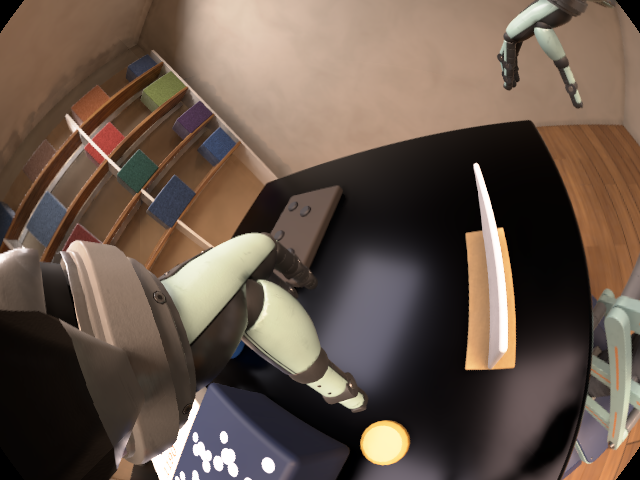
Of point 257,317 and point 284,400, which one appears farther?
point 284,400

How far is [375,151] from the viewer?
66.5 cm

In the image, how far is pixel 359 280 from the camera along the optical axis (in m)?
0.423

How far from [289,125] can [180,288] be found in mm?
2515

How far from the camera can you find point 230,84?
193.3 centimetres

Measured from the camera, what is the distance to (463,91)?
1.243 m

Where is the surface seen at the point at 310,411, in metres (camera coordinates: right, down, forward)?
(-0.016, 0.286, 0.308)

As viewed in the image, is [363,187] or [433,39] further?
[433,39]

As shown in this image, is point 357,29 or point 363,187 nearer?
point 363,187

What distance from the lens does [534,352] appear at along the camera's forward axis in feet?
0.571

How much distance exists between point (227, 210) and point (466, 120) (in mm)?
2623

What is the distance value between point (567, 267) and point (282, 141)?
2.691 metres

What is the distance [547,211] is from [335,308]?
430 mm

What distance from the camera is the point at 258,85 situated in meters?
1.875

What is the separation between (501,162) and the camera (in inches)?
14.17

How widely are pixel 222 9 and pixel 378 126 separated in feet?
6.108

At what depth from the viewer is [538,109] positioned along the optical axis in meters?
0.976

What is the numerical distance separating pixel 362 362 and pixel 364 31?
1913 mm

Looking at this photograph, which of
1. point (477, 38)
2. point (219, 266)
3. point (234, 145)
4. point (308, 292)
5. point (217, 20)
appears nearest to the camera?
point (219, 266)

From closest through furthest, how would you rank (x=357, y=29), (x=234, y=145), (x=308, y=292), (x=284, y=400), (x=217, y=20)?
1. (x=284, y=400)
2. (x=308, y=292)
3. (x=357, y=29)
4. (x=217, y=20)
5. (x=234, y=145)

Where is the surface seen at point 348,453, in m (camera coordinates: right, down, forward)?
(0.040, 0.301, 0.223)

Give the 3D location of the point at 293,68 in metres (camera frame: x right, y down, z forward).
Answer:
(-0.233, -1.509, 1.620)

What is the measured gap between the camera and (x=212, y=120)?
2.113 metres
